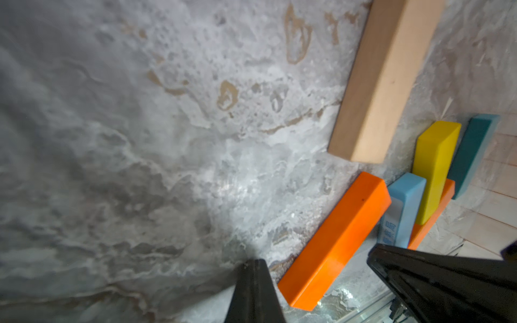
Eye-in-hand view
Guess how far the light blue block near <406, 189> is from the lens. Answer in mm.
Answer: 137 mm from the camera.
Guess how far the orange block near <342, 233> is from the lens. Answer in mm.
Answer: 107 mm from the camera.
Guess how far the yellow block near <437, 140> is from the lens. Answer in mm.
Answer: 133 mm from the camera.
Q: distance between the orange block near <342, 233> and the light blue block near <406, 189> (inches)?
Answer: ~2.9 in
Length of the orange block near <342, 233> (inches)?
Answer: Probably 3.5 in.
